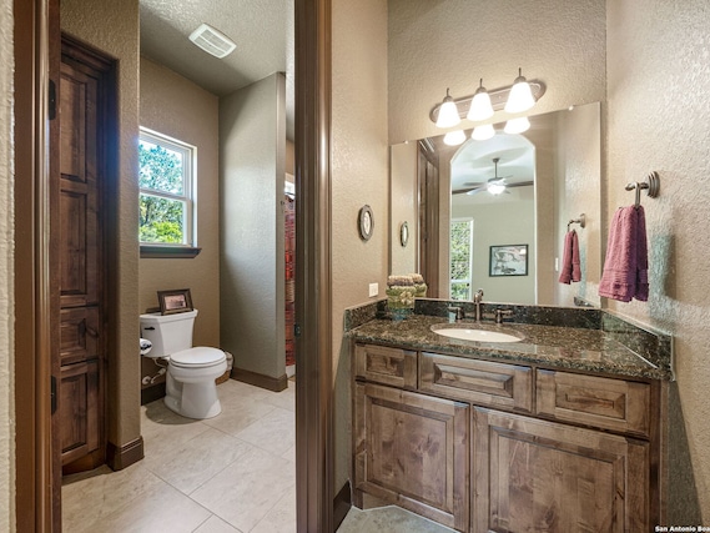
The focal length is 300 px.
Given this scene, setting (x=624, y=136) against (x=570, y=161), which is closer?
(x=624, y=136)

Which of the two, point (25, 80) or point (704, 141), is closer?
point (25, 80)

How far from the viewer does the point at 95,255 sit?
1728 mm

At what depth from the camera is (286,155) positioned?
296cm

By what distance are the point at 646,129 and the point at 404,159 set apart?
1.15 m

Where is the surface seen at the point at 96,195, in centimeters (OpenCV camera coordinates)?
(-145, -40, 173)

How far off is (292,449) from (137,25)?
9.08 ft

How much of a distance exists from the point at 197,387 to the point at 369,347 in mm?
1625

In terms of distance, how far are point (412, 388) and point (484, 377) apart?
31cm

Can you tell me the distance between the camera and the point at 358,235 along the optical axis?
1601 millimetres

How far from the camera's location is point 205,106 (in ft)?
9.91

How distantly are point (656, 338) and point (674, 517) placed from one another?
580mm

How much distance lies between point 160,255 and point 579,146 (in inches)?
123

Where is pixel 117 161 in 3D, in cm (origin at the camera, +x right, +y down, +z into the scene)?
(-134, -59, 174)

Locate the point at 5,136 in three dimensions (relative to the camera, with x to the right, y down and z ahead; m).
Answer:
(-0.44, -0.17, 0.39)

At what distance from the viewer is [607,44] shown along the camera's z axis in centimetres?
142

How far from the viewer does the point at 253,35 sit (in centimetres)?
232

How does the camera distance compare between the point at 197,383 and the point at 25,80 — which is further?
the point at 197,383

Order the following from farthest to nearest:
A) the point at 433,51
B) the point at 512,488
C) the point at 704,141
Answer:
the point at 433,51, the point at 512,488, the point at 704,141

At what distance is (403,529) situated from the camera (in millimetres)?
1372

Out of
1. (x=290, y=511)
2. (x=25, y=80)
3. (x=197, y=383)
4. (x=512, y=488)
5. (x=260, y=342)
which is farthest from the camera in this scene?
(x=260, y=342)

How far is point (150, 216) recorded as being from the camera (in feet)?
8.78

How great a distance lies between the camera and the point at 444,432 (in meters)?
1.26
